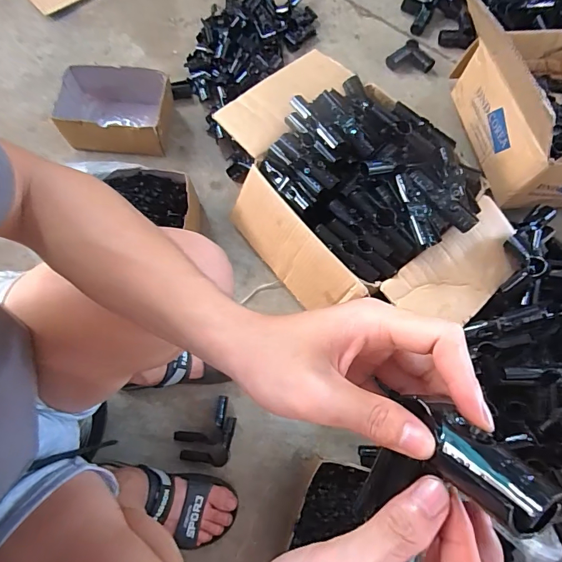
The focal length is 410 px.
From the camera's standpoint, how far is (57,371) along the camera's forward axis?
0.433 meters

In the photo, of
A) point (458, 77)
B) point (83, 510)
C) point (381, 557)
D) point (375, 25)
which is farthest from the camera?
point (375, 25)

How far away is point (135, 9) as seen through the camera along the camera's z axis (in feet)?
3.394

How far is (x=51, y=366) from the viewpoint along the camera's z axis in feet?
1.412

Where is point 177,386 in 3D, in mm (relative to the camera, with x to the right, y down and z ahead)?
(-186, 191, 747)

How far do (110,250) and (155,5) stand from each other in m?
1.032

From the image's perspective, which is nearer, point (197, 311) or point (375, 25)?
point (197, 311)

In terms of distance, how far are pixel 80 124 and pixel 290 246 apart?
1.568 ft

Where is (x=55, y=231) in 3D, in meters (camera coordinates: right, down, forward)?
(-0.163, -0.035, 0.299)

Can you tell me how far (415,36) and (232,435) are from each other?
99.6 cm

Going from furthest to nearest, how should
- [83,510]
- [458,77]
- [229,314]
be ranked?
1. [458,77]
2. [83,510]
3. [229,314]

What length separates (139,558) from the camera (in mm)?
357

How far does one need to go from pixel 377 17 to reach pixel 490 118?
444 mm

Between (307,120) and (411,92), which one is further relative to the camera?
(411,92)

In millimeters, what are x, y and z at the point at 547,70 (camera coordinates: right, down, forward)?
(590, -465, 916)

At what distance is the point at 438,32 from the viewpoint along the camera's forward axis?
3.271 ft

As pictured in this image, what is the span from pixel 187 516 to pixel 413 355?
1.829ft

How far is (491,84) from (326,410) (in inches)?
32.47

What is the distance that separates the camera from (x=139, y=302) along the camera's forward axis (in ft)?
0.909

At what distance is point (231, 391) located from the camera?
0.743 meters

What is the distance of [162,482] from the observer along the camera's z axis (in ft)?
2.075

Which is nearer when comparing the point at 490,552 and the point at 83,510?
the point at 490,552

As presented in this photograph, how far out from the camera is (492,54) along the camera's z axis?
2.491 ft
